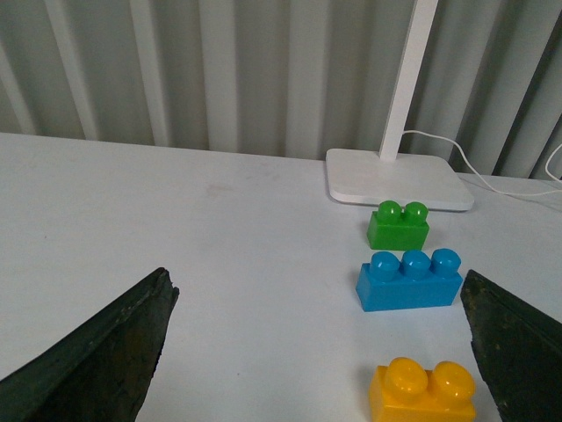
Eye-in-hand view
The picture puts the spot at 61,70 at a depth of 666 millimeters.
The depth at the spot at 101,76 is 660 millimeters.
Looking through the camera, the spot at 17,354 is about 292 millimeters away.
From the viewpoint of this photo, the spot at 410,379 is 227 millimeters away.
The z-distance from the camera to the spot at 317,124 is 643 millimeters.
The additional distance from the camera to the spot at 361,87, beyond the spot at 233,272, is 252 millimeters.
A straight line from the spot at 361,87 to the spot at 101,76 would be 489 millimeters long.
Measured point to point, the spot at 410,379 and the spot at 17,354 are 314 millimeters apart.
